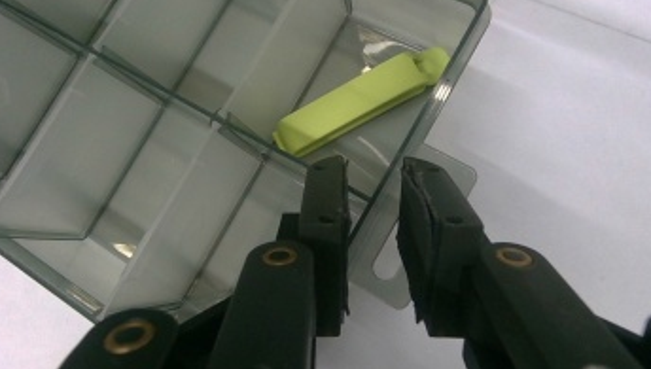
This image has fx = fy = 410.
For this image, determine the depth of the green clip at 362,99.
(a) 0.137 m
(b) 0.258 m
(a)
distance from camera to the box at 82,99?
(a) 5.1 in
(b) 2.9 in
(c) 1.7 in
(a)
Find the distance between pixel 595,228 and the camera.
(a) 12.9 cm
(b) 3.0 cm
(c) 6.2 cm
(a)
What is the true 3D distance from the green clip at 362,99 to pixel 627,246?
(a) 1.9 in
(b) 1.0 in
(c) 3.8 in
(c)
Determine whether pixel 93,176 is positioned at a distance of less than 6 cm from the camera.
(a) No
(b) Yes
(a)
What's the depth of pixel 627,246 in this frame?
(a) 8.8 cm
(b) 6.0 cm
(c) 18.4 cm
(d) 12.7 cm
(d)
